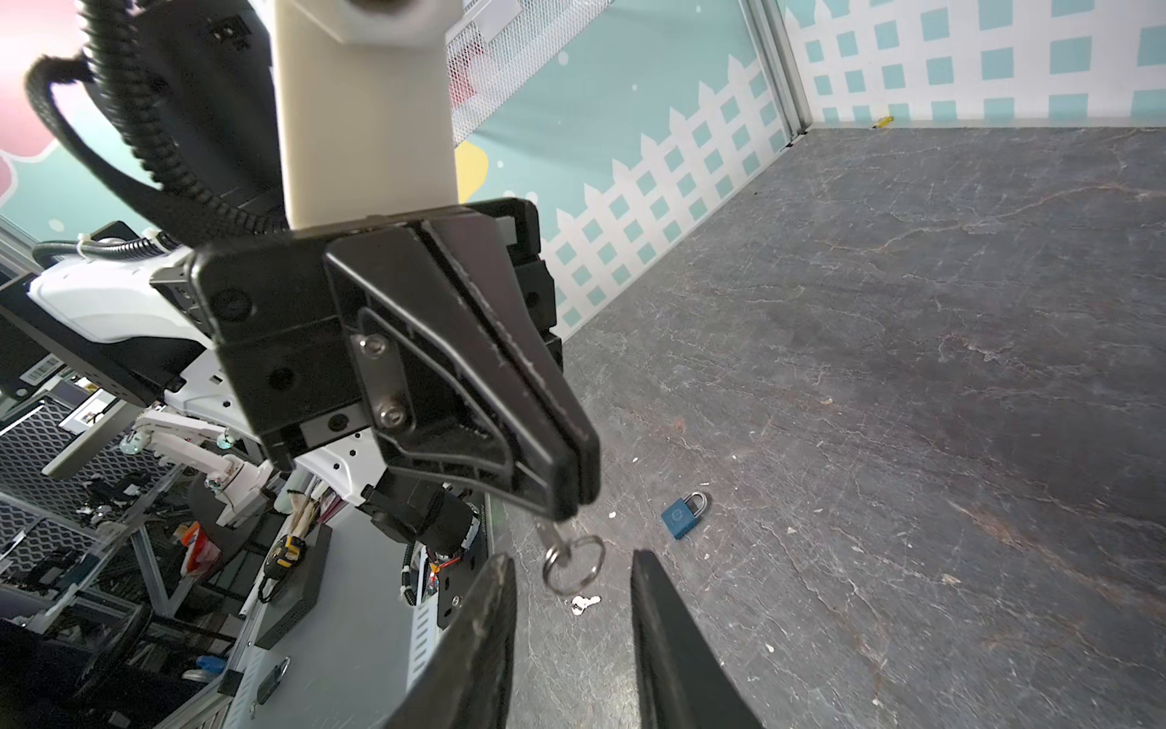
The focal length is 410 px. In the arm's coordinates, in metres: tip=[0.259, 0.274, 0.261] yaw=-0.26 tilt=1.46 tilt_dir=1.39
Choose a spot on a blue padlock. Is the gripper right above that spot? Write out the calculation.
Blue padlock: at (684, 517)
Where the gripper would land: below the image
Gap right in the image: about -0.041 m
Gap up in the image: about 0.168 m
Image right, in the arm's axes = (cos(yaw), sin(yaw)) = (cos(-0.26), sin(-0.26)) = (0.966, -0.257)
Image up, in the arm's axes = (-sin(yaw), cos(yaw)) = (0.257, 0.966)
Move = gap right * image right + gap up * image up = -0.041 * (0.966, -0.257) + 0.168 * (0.257, 0.966) = (0.004, 0.173) m
New position = tip + move = (0.259, 0.274) + (0.004, 0.173) = (0.263, 0.447) m
Distance to move = sqrt(0.004^2 + 0.173^2) = 0.173 m
Lined up (within 0.02 m)? 0.173 >= 0.02, so no
